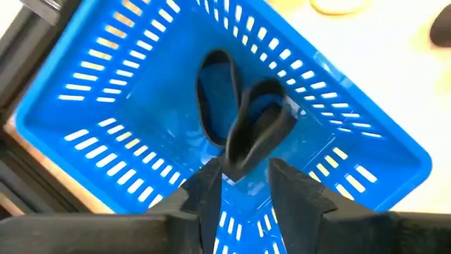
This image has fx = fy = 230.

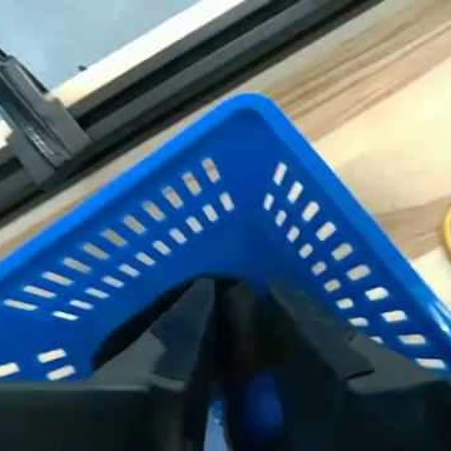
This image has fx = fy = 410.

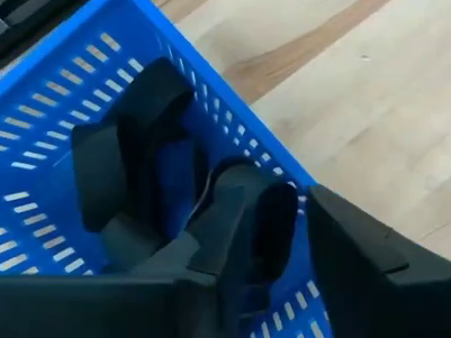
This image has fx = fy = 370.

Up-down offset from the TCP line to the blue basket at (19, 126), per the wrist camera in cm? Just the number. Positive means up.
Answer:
1.0
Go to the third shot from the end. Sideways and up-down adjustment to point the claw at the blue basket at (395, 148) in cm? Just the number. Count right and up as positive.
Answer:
[6.1, 1.5]
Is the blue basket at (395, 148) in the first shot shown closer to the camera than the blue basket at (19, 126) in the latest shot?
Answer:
Yes
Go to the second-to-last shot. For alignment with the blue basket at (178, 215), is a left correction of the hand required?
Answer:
Yes
